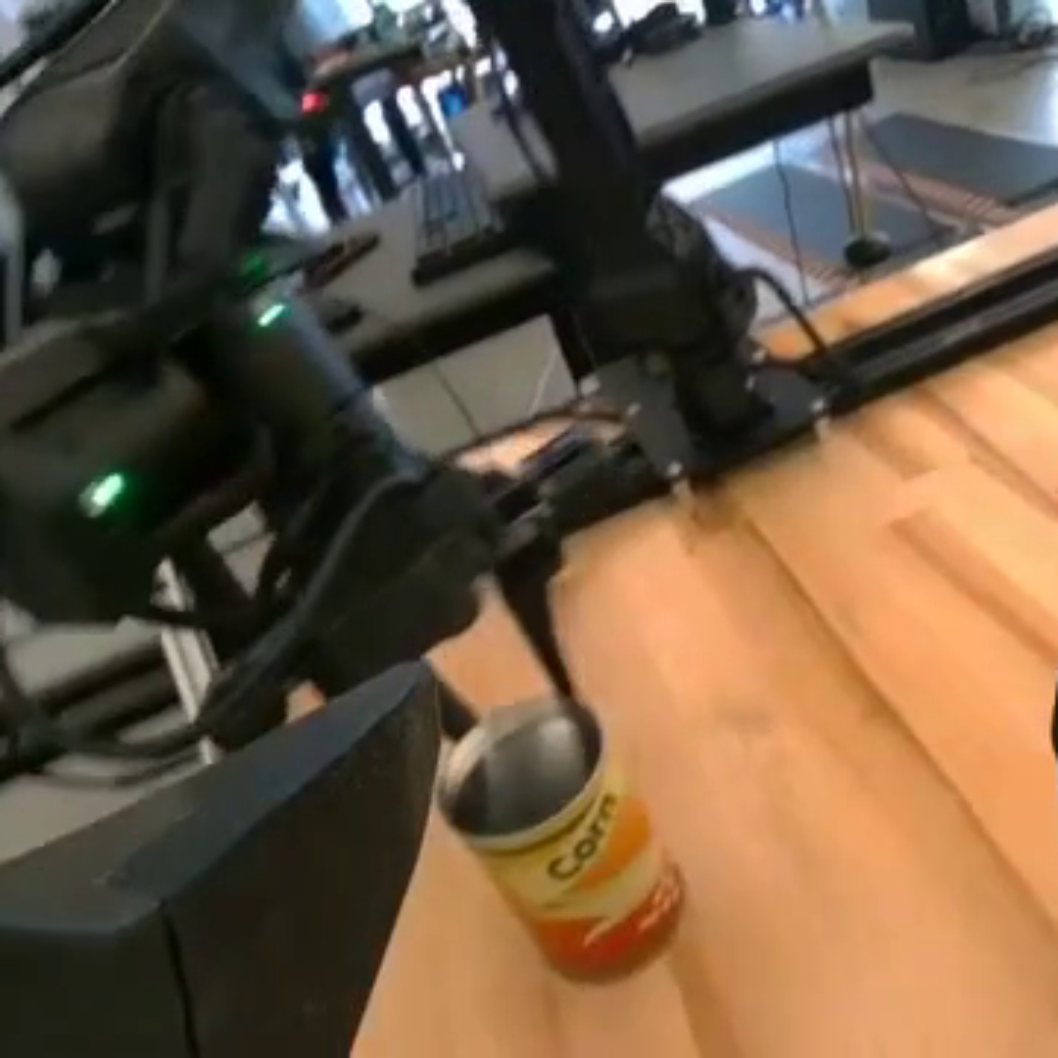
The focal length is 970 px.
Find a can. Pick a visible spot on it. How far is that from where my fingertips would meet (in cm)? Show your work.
Where the fingertips would meet: pixel (766, 698), depth: about 10.9 cm
Can: pixel (539, 803), depth: about 33.7 cm
Forward = object depth - fingertip depth = 33.7 - 10.9 = 22.8 cm
Right of the fingertips: about -5.7 cm
Down from the fingertips: about 7.6 cm
Distance = sqrt(forward^2 + right^2 + down^2) = sqrt(22.8^2 + (-5.7)^2 + 7.6^2) = 24.7 cm
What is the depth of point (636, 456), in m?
0.69
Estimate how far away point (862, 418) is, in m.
0.67
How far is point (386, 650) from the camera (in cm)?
31.3
